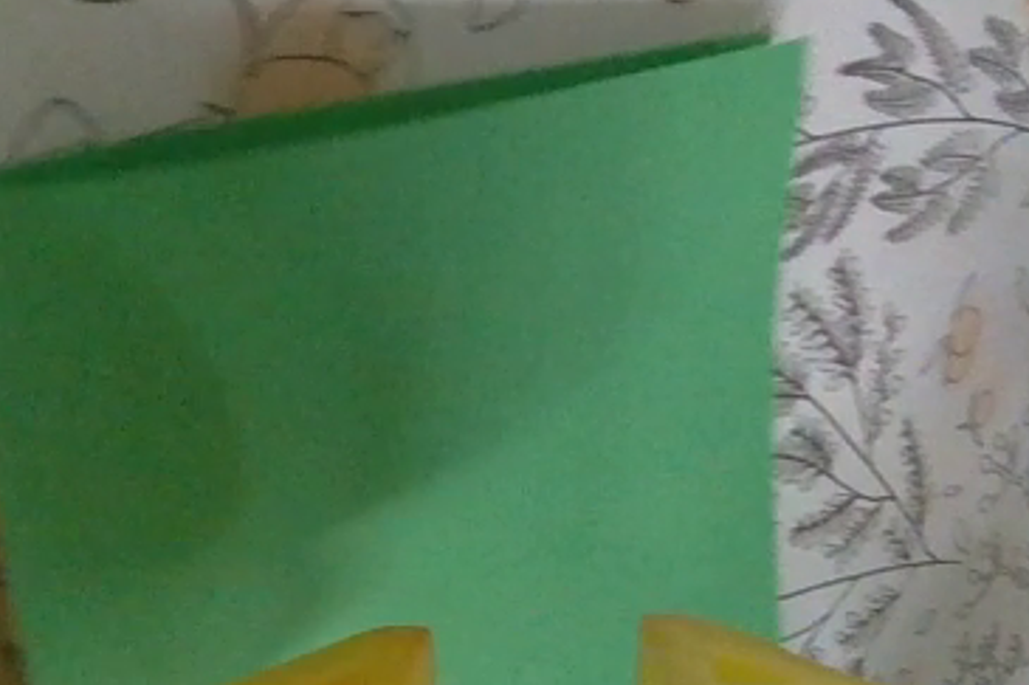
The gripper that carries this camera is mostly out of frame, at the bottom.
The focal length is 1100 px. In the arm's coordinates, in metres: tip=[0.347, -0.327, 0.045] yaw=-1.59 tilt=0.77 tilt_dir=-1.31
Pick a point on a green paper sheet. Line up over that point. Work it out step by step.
Green paper sheet: pixel (415, 356)
Where the gripper would land: (384, 576)
Offset right in the image ≈ 0.005 m
Offset up in the image ≈ 0.023 m
Image right, in the arm's axes = (cos(yaw), sin(yaw)) = (cos(-1.59), sin(-1.59)) = (-0.019, -1.000)
Image up, in the arm's axes = (-sin(yaw), cos(yaw)) = (1.000, -0.019)
Move = offset right · image right + offset up · image up = 0.005 · (-0.019, -1.000) + 0.023 · (1.000, -0.019) = (0.023, -0.005) m
New position = tip + move = (0.347, -0.327) + (0.023, -0.005) = (0.370, -0.332) m
Length of the move = √(0.023² + (-0.005)²) = 0.024 m
Lined up before the move (within 0.02 m)? 0.024 ≥ 0.02, so no
